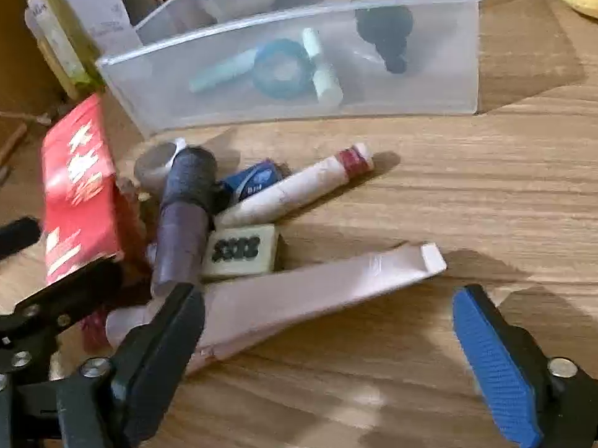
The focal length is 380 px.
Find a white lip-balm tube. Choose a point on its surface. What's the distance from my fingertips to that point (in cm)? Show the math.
Where the fingertips would meet: at (330, 297), depth ≈ 12.9 cm
White lip-balm tube: at (303, 187), depth ≈ 18.4 cm
Ahead = object depth - fingertip depth = 18.4 - 12.9 = 5.5 cm
Right of the fingertips ≈ -1.2 cm
Down from the fingertips ≈ -3.9 cm
Straight-line distance = √(ahead² + right² + down²) = √(5.5² + (-1.2)² + (-3.9)²) = 6.8 cm
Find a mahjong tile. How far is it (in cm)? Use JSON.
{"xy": [241, 255], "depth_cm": 15.9}
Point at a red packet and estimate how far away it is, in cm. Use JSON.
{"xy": [77, 190], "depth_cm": 18.1}
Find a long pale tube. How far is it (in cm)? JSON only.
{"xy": [309, 292], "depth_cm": 13.3}
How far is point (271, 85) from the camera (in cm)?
22.6
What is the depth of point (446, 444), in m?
0.102
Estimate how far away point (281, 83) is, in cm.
22.2
